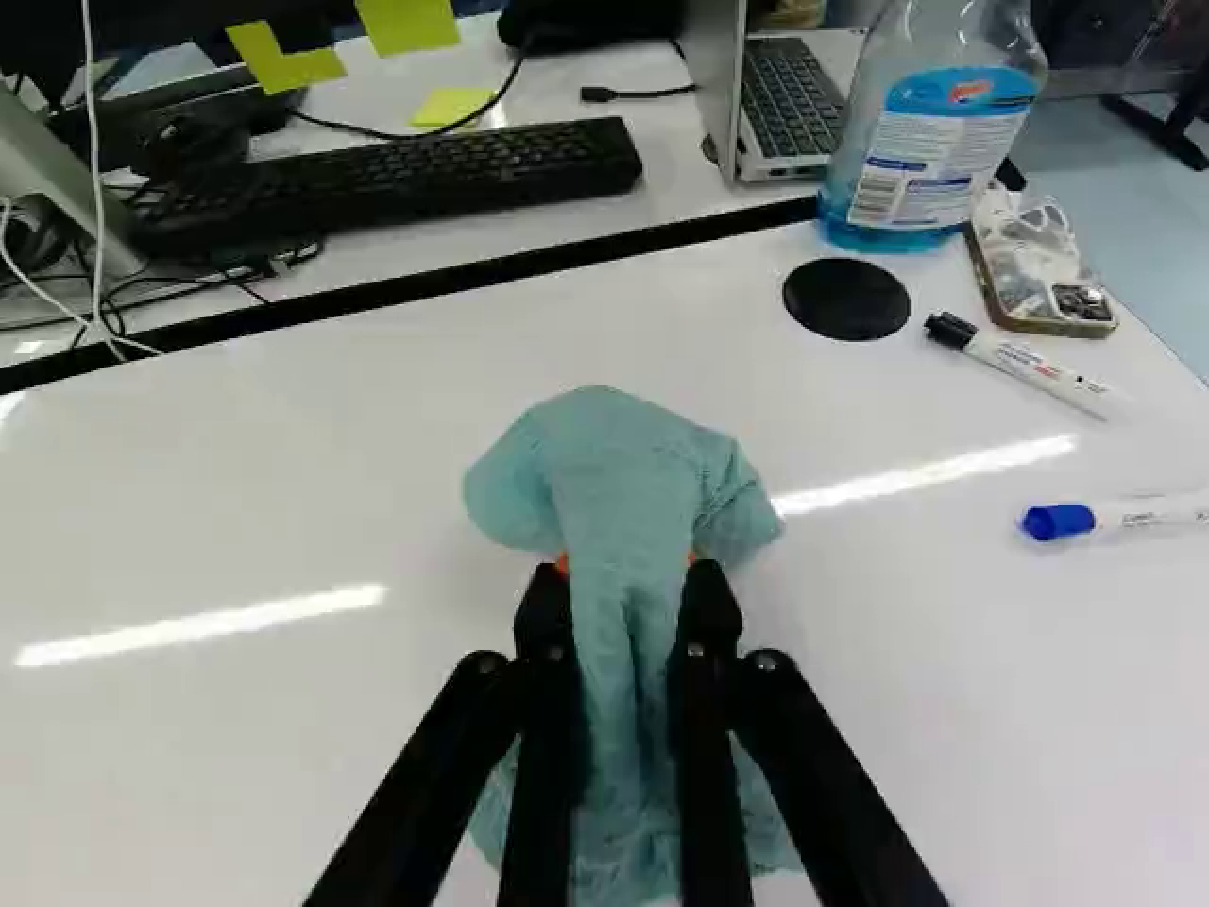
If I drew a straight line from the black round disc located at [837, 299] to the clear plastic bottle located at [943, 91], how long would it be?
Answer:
Straight line: 0.124 meters.
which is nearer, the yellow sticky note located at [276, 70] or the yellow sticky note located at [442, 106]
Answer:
Should be the yellow sticky note located at [276, 70].
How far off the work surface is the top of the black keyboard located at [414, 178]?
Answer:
It reaches 0.036 meters.
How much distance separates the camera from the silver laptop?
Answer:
Roughly 0.429 meters from the viewpoint.
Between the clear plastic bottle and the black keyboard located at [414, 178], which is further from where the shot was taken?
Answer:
I'd go with the black keyboard.
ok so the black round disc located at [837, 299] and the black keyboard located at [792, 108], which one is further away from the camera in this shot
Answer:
The black keyboard is farther.
